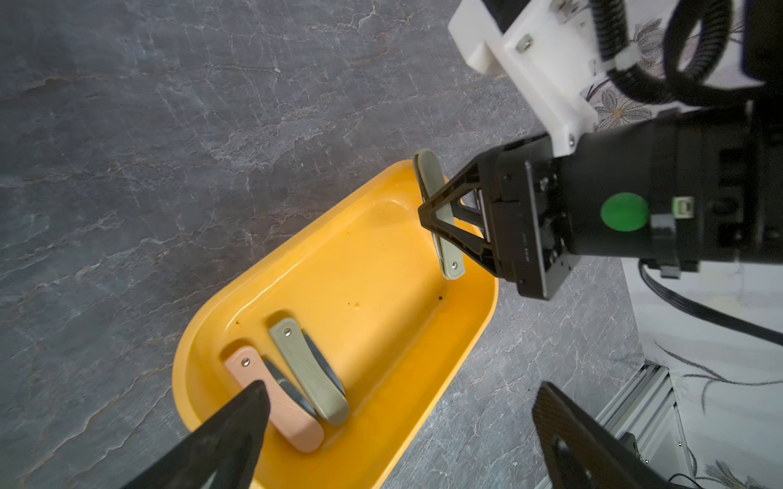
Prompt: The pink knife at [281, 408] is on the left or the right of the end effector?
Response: left

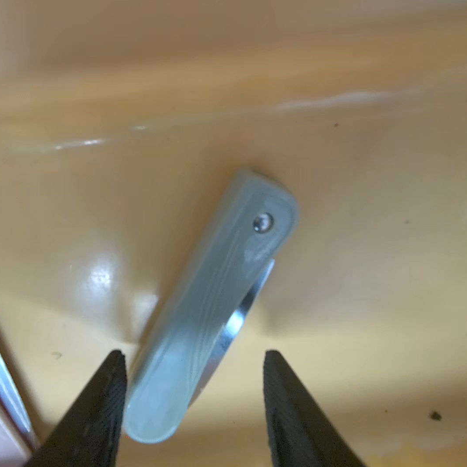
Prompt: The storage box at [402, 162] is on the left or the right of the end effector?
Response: right

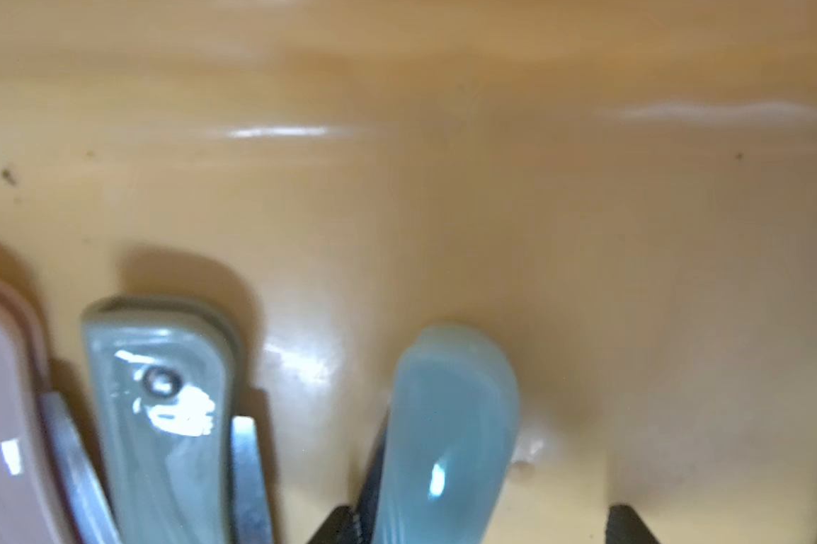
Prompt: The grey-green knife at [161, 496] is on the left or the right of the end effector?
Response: left

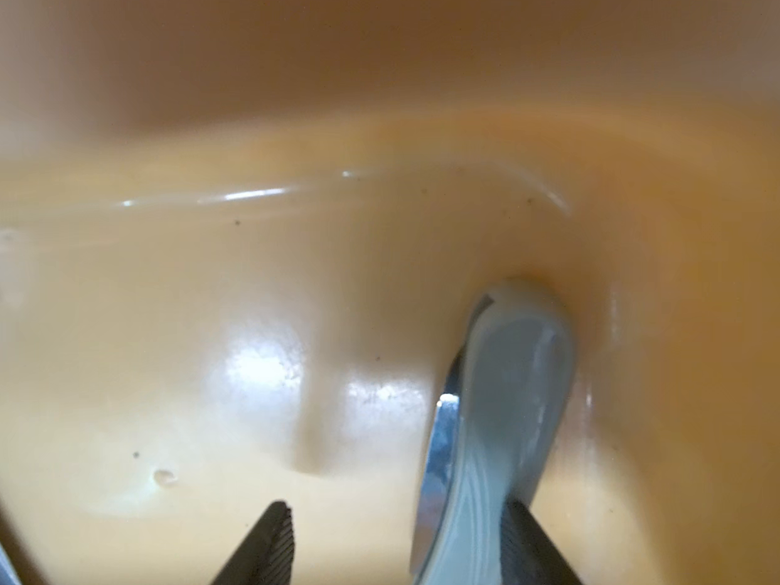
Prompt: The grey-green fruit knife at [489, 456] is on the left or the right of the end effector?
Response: right

